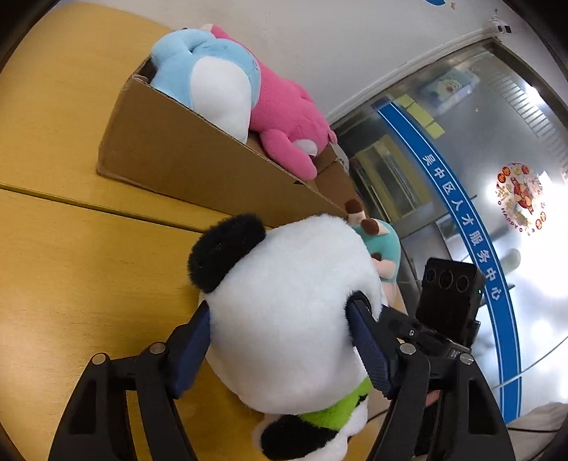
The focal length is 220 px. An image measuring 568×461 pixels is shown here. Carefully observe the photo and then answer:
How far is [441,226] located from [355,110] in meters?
0.724

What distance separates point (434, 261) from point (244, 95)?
29.6 cm

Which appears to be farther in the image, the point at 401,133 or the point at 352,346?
the point at 401,133

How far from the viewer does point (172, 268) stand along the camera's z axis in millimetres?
158

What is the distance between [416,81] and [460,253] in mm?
923

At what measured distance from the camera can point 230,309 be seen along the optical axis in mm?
98

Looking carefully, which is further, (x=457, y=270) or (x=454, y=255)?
(x=454, y=255)

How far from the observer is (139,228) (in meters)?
0.150

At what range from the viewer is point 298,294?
0.100 metres

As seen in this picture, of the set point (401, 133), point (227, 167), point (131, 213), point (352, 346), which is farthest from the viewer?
point (401, 133)

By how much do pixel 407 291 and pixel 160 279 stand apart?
903 millimetres

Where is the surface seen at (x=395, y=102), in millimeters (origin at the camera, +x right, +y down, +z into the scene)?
(594, -695, 930)

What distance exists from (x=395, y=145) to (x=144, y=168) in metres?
1.072

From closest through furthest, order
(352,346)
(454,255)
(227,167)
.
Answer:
(352,346) < (227,167) < (454,255)

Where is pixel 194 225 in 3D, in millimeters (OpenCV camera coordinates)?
(-82, -6, 193)

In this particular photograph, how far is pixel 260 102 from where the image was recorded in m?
0.335

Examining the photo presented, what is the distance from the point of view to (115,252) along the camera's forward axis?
0.125m

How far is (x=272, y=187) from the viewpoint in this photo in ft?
0.722

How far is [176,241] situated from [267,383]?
0.439ft

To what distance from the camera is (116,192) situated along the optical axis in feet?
0.459

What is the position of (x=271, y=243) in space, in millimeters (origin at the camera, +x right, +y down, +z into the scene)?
(-7, 7, 117)

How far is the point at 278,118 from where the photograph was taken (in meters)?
0.368

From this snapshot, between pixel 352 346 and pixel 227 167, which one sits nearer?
pixel 352 346
